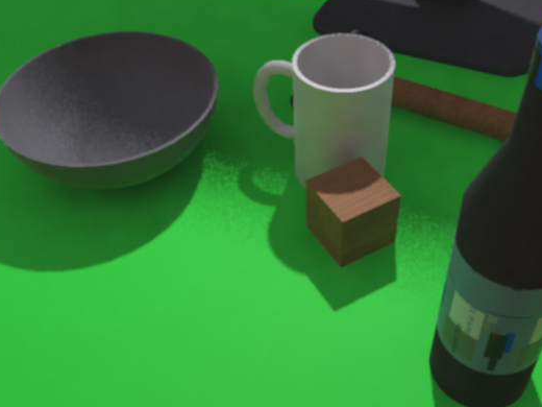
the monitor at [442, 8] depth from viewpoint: 701mm.
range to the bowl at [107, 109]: 612mm.
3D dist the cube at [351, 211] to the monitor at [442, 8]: 338mm.
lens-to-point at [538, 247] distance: 305mm.
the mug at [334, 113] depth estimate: 474mm.
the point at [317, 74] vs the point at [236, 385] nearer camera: The point at [236, 385].
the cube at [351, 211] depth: 459mm.
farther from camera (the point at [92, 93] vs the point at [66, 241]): The point at [92, 93].
